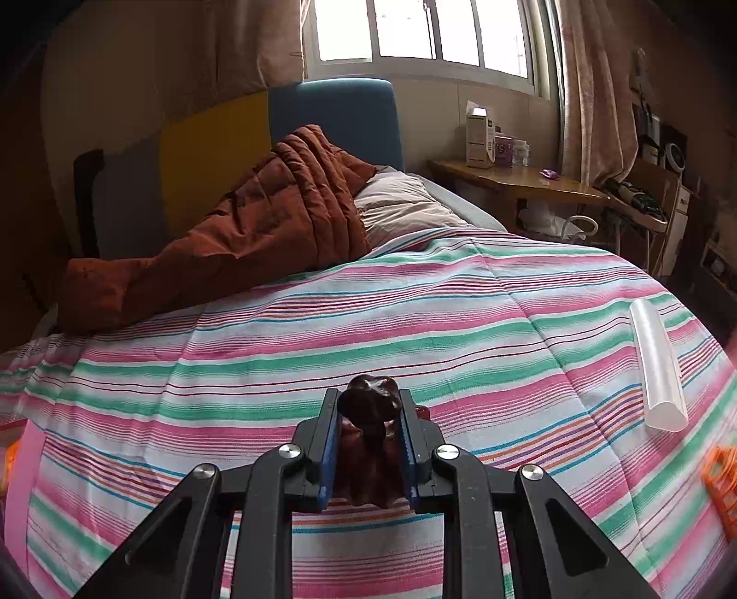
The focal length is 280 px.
From the lens, the point at (488, 332) is about 22.1 centimeters away.
Looking through the camera, the dark brown knobbed ornament @ (368, 406) is about 10.3 centimeters away.
Relative to the camera, the striped bedspread @ (414, 322) sits at a depth of 23.7 centimeters.
Depth comparison of the point at (152, 253) and the point at (454, 258): the farther is the point at (152, 253).
